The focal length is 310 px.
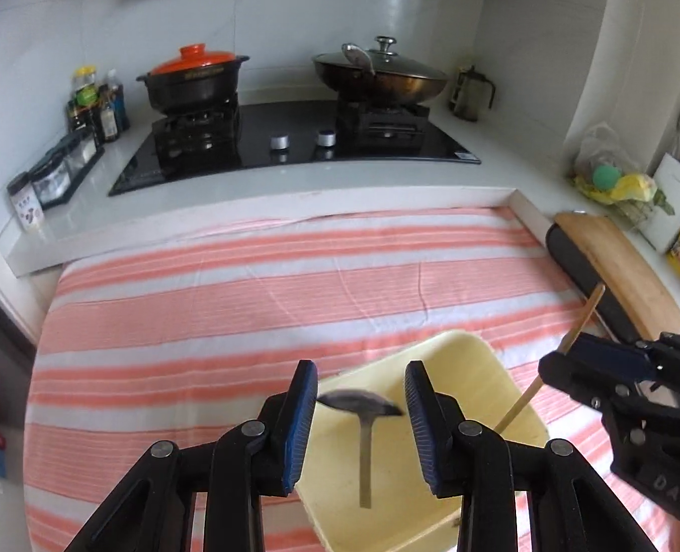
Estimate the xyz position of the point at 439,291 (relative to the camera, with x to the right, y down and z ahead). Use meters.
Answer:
(0.136, 0.020, 0.409)

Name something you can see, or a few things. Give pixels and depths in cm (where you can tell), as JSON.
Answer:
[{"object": "pale yellow tray", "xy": [467, 360], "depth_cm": 21.4}, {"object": "lidded wok", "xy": [381, 77], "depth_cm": 50.6}, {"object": "clay pot", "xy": [193, 82], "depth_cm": 46.7}, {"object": "black gas hob", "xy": [291, 144], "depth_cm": 56.7}, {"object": "chopstick", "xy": [583, 318]}, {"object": "blurred metal spoon", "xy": [364, 411]}]

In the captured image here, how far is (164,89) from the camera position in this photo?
0.463 meters

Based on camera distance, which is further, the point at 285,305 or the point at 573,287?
the point at 573,287

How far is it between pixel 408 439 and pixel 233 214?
1.255 feet

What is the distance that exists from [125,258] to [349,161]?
1.378ft

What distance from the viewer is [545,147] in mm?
657

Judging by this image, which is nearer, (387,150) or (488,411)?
(488,411)

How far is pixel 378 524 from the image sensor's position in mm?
206

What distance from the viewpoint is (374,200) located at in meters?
0.499

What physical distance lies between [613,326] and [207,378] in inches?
22.67

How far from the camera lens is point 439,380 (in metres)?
0.222

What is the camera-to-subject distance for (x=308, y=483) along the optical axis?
0.762ft

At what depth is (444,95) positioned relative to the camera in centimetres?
91.0

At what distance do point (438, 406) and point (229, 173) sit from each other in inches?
19.90

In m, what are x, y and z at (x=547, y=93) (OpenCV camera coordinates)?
(0.547, -0.506, 0.588)

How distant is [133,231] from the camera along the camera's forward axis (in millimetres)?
405

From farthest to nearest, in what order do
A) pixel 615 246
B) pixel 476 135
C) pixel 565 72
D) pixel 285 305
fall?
pixel 476 135 > pixel 565 72 > pixel 615 246 > pixel 285 305
